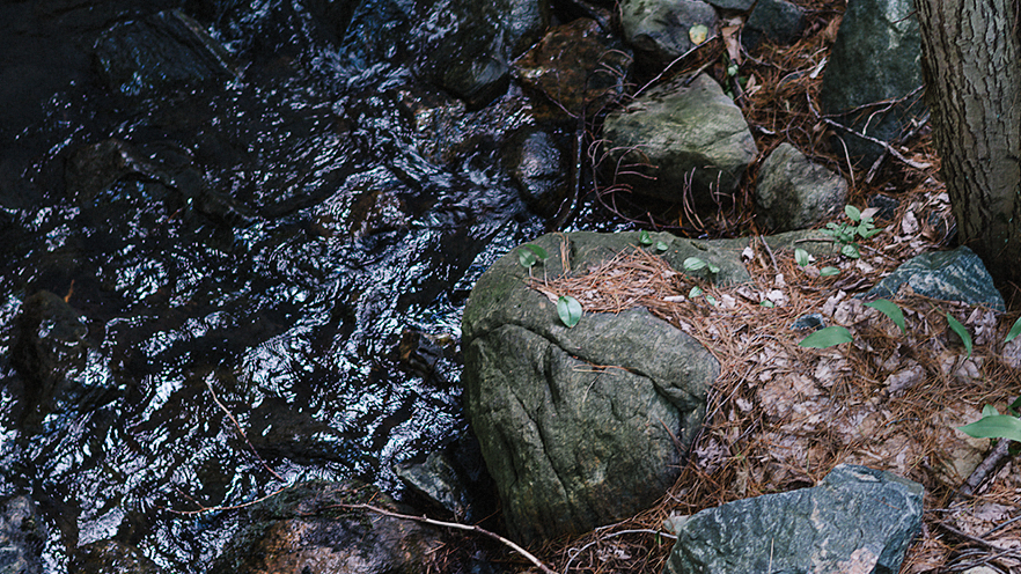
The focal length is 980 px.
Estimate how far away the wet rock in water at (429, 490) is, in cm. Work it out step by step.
Edges: (425, 457), (467, 520)
Real span ≈ 31.0 cm
Span in the image = √((467 - 425)² + (520 - 457)²) = 76 px
Distance = focal length × real span / span in the image = 980 × 31.0 / 76 = 399.7 cm
